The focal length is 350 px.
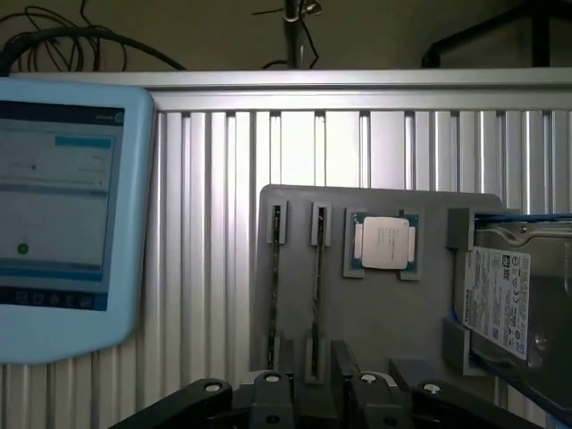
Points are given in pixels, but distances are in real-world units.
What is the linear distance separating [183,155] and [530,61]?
1318mm

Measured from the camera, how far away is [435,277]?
0.30m

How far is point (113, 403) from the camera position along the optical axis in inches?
12.17

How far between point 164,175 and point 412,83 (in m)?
0.23

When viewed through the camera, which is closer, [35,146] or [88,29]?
[35,146]

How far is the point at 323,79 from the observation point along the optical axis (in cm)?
30.9

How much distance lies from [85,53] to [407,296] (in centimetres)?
140.3

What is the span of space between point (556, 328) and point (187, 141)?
29.2cm

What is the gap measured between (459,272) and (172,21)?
1.28m

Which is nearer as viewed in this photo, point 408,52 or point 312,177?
point 312,177

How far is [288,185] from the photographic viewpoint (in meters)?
0.30

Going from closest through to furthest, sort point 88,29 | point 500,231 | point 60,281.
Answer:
1. point 500,231
2. point 60,281
3. point 88,29

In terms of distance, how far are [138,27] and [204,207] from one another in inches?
46.95

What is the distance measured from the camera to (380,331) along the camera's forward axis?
0.30m

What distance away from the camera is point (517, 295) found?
8.20 inches

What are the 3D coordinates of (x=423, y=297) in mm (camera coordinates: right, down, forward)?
(117, 67, 297)

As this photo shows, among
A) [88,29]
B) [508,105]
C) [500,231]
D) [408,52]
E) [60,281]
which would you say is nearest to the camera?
[500,231]

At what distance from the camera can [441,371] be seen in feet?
0.97

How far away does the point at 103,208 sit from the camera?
280mm

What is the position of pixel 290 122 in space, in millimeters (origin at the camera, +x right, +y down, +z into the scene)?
(5, -85, 311)

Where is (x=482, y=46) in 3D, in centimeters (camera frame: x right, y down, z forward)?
(65.7, -57.3, 116.0)

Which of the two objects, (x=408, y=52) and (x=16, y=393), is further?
(x=408, y=52)

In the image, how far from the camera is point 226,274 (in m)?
0.31
